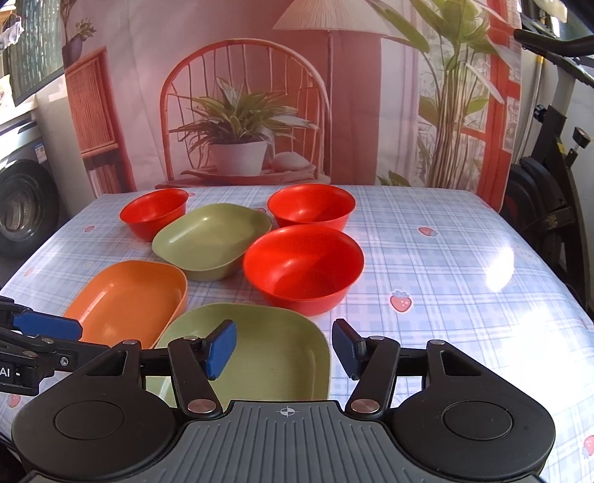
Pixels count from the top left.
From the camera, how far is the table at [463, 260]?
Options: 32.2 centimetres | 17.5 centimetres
32.2 centimetres
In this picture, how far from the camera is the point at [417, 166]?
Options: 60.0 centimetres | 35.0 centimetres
60.0 centimetres
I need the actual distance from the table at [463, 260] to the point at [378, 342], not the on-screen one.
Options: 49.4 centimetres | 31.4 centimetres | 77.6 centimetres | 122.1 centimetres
31.4 centimetres
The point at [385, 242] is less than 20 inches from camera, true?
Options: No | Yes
Yes
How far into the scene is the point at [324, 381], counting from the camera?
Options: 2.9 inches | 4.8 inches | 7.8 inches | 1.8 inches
7.8 inches
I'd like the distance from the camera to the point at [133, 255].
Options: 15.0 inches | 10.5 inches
15.0 inches
